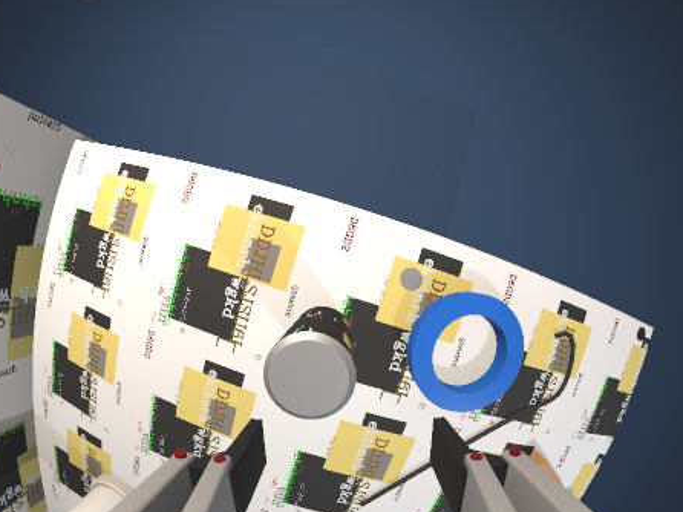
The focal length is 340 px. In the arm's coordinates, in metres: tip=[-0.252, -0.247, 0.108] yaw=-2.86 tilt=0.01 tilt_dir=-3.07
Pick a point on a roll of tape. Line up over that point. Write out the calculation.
Roll of tape: at (496, 370)
Where the gripper would land: (346, 402)
Error right in the picture ≈ 0.150 m
Error up in the picture ≈ -0.022 m (as if seen from straight overhead; perspective puts the point's pixel above the landing spot)
Picture right, in the arm's axes = (cos(yaw), sin(yaw)) = (cos(-2.86), sin(-2.86)) = (-0.961, -0.278)
Picture up, in the arm's axes = (-sin(yaw), cos(yaw)) = (0.278, -0.961)
Move = error right × picture right + error up × picture up = 0.150 × (-0.961, -0.278) + (-0.022) × (0.278, -0.961) = (-0.150, -0.021) m
New position = tip + move = (-0.252, -0.247) + (-0.150, -0.021) = (-0.402, -0.268) m
Distance to move = √((-0.150)² + (-0.021)²) = 0.151 m
Lined up to begin with (within 0.02 m)? 0.151 ≥ 0.02, so no
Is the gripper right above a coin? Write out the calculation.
Coin: at (411, 279)
Where the gripper would land: (346, 402)
Error right in the picture ≈ 0.062 m
Error up in the picture ≈ 0.066 m
Picture right, in the arm's axes = (cos(yaw), sin(yaw)) = (cos(-2.86), sin(-2.86)) = (-0.961, -0.278)
Picture up, in the arm's axes = (-sin(yaw), cos(yaw)) = (0.278, -0.961)
Move = error right × picture right + error up × picture up = 0.062 × (-0.961, -0.278) + 0.066 × (0.278, -0.961) = (-0.041, -0.081) m
New position = tip + move = (-0.252, -0.247) + (-0.041, -0.081) = (-0.293, -0.328) m
Distance to move = √((-0.041)² + (-0.081)²) = 0.091 m
Lined up (within 0.02 m)? 0.091 ≥ 0.02, so no
